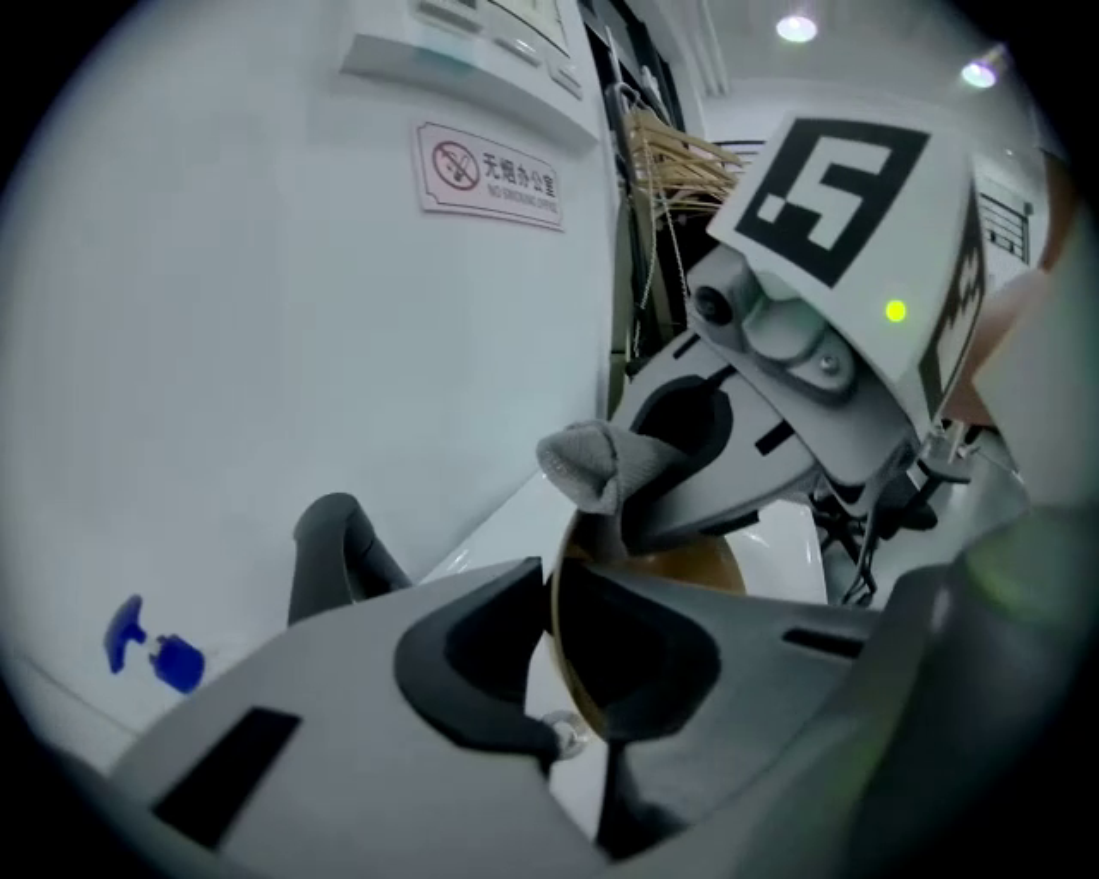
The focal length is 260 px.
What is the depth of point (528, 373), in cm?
37.1
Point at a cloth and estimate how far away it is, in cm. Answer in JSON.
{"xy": [593, 462], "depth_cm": 8.7}
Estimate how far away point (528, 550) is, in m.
0.299
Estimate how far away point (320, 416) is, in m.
0.177
